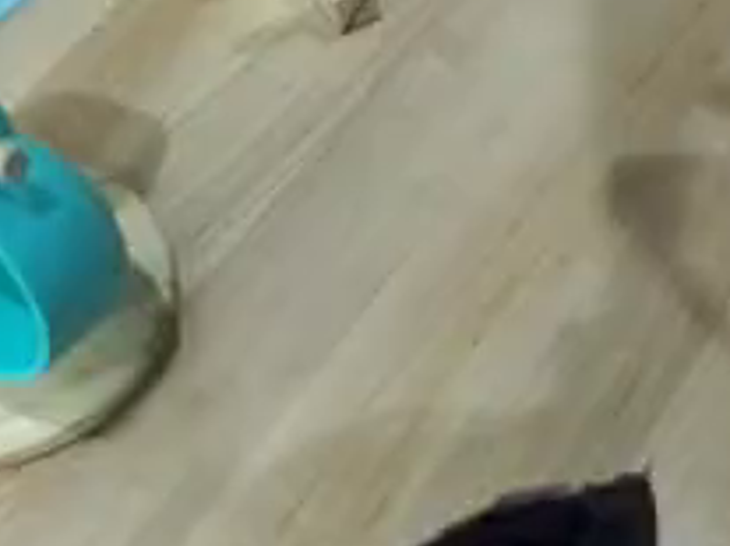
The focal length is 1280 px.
depth to the point at (104, 79) ... 446 mm.
measured distance the point at (104, 79) to the point at (312, 449) ... 151 mm.
the point at (414, 350) to the point at (407, 294) dist ... 19 mm.
camera range to the point at (206, 5) ... 457 mm.
